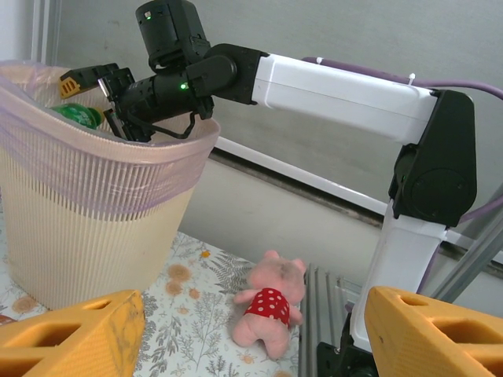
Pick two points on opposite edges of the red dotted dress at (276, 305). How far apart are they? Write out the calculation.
Physical span ≈ 6.4 cm
Endpoints: (253, 299), (289, 309)
Apparent span = √((289 - 253)² + (309 - 299)²) = 37 px
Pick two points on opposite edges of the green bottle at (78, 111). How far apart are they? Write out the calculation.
Physical span ≈ 6.4 cm
Endpoints: (61, 104), (102, 122)
Apparent span = √((102 - 61)² + (122 - 104)²) = 45 px
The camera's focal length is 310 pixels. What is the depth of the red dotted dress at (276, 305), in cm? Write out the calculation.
Depth = focal length × physical span / apparent span = 310 × 6.4 / 37 = 53.6 cm
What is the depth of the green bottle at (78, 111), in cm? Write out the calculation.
Depth = focal length × physical span / apparent span = 310 × 6.4 / 45 = 44.1 cm
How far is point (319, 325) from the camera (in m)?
0.610
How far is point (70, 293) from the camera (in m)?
0.414
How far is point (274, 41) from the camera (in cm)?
62.6
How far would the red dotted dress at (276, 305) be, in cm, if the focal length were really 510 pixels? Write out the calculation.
Depth = focal length × physical span / apparent span = 510 × 6.4 / 37 = 88.2 cm
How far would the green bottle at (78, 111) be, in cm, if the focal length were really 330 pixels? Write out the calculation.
Depth = focal length × physical span / apparent span = 330 × 6.4 / 45 = 46.9 cm
